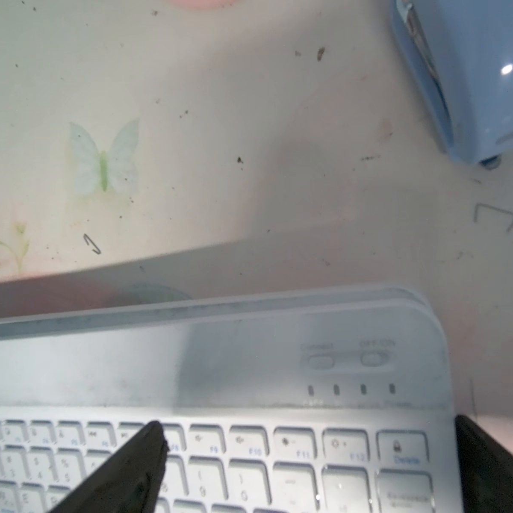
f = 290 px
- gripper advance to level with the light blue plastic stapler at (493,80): 1.2 centimeters
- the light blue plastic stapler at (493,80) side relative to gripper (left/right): right
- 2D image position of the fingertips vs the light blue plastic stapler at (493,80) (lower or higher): lower
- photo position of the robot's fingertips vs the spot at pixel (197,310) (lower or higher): lower
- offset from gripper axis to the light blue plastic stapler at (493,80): right: 4.3 centimeters, then up: 9.4 centimeters
